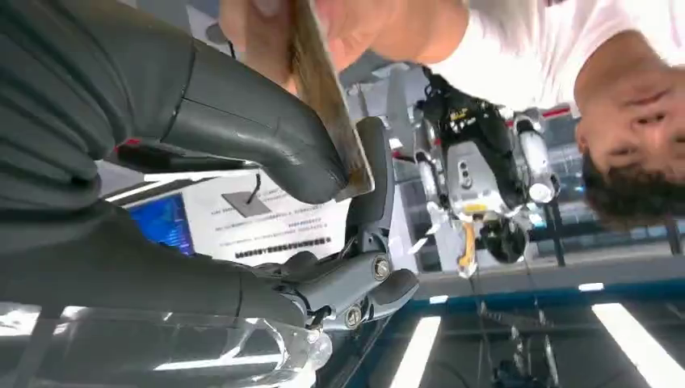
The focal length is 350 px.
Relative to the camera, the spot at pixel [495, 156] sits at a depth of 1.36 m.
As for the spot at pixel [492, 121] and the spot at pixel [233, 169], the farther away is the spot at pixel [492, 121].
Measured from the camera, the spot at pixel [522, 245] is 1.39 m away.
